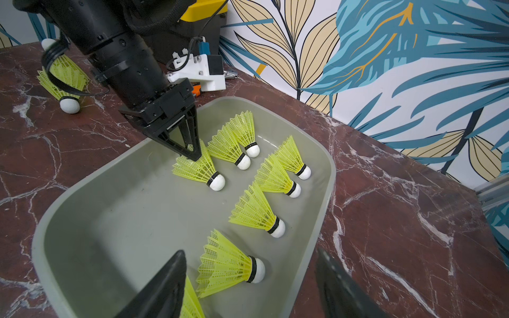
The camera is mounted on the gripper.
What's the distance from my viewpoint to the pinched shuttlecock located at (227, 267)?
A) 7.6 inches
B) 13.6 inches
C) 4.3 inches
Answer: A) 7.6 inches
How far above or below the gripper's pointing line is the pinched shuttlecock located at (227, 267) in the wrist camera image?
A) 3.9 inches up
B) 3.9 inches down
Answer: B) 3.9 inches down
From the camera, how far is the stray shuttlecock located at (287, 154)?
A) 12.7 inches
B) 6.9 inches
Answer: A) 12.7 inches
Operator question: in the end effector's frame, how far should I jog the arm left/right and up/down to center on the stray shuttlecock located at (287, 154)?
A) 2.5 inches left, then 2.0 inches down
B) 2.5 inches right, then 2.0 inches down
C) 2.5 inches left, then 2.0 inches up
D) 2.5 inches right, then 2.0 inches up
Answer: B) 2.5 inches right, then 2.0 inches down
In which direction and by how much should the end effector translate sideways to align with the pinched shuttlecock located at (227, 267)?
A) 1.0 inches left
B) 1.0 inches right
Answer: A) 1.0 inches left
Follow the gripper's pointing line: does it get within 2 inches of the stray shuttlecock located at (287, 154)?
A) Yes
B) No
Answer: B) No
